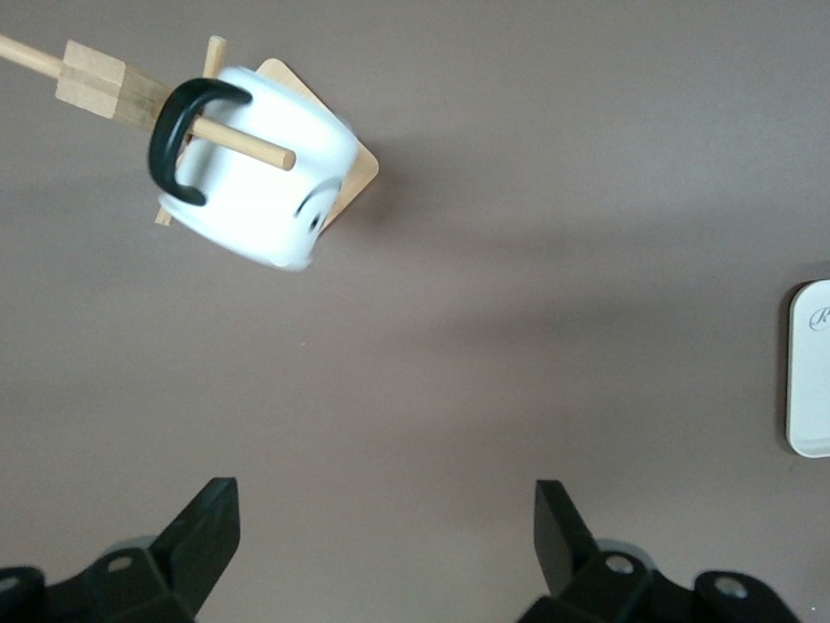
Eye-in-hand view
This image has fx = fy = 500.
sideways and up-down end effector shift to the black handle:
92 mm to the left; 160 mm up.
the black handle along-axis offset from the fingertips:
81 mm.
